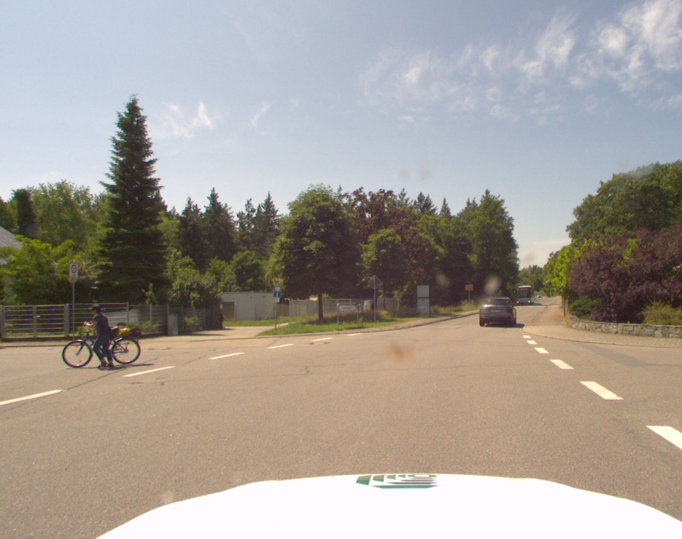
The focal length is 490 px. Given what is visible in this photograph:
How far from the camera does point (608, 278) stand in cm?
2084

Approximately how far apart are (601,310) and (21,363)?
834 inches

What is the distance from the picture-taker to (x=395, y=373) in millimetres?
9314

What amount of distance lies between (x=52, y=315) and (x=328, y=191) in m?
18.0

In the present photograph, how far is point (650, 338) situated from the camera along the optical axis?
15.6 meters

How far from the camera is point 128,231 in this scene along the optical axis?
2922 centimetres

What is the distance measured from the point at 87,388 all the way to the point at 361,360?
5558mm

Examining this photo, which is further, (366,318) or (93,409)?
(366,318)

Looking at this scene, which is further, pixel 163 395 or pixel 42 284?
pixel 42 284

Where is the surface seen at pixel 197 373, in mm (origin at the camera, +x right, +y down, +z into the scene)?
(-2955, 2175, 10688)

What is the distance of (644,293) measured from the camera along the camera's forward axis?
19.1 meters

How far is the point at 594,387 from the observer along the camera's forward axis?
24.3ft

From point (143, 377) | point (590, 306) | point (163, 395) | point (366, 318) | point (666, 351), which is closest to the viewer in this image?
point (163, 395)

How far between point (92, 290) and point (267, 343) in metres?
15.6

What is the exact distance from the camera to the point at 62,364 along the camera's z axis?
13782 mm

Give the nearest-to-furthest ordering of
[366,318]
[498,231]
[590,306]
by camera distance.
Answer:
[590,306]
[366,318]
[498,231]

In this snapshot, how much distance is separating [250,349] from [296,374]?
651cm

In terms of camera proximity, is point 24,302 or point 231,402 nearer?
point 231,402

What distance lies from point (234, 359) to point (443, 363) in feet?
18.5

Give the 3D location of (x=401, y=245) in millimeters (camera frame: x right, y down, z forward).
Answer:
(4965, -1892, 39136)

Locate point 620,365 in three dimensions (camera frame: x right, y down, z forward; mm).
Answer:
(5808, 1963, 9604)

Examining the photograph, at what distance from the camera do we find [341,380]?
896cm

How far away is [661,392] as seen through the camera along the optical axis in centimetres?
684
